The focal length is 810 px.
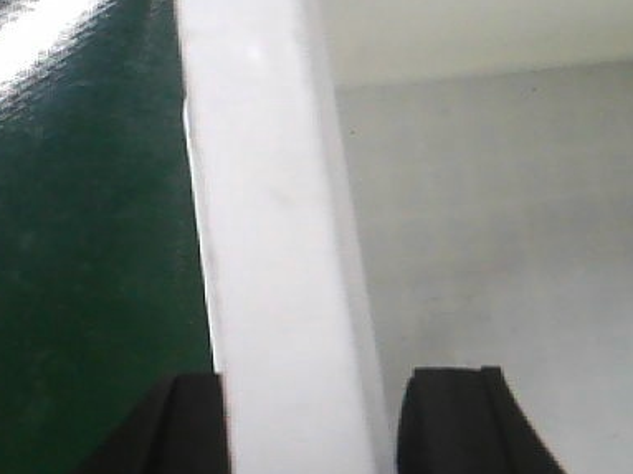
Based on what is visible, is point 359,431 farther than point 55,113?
No

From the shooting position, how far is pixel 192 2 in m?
0.101

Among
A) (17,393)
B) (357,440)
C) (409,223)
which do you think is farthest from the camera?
(409,223)

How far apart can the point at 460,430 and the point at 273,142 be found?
0.040m

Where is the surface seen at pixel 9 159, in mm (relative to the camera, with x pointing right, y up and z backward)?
(-115, 29, -308)

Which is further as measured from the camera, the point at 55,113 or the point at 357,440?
the point at 55,113

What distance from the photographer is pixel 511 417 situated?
99 millimetres

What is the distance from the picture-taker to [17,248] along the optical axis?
302mm

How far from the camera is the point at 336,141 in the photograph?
100 mm

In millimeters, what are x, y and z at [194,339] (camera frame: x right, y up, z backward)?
(-45, -38, -304)

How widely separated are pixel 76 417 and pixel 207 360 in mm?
49

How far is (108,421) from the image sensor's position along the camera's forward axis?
0.295 meters

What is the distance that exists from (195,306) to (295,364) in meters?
0.221

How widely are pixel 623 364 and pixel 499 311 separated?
5.2 cm

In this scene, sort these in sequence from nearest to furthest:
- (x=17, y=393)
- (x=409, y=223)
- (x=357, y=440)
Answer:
(x=357, y=440)
(x=17, y=393)
(x=409, y=223)

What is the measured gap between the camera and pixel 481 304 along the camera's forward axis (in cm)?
31.4

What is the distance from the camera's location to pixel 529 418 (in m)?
0.307

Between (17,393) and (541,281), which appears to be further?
(541,281)

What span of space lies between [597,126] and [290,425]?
28.2cm

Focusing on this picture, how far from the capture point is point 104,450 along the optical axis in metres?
0.095

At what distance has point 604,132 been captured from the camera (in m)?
0.334

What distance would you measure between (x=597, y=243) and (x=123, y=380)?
190mm

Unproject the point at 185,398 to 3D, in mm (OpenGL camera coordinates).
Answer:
(-16, -20, -103)
